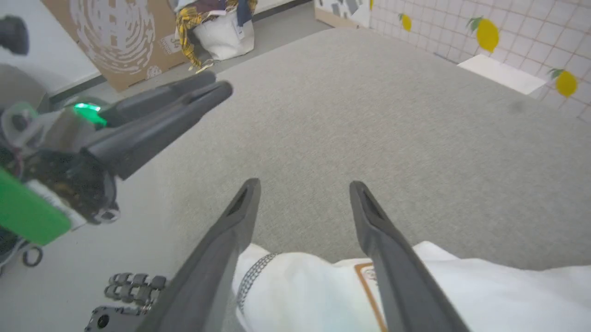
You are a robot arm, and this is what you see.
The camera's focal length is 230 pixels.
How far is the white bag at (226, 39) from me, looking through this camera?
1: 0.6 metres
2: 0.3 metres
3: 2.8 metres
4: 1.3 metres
4
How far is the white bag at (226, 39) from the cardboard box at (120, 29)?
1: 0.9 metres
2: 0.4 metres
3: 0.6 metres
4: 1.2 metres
3
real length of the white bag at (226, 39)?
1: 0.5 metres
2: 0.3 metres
2
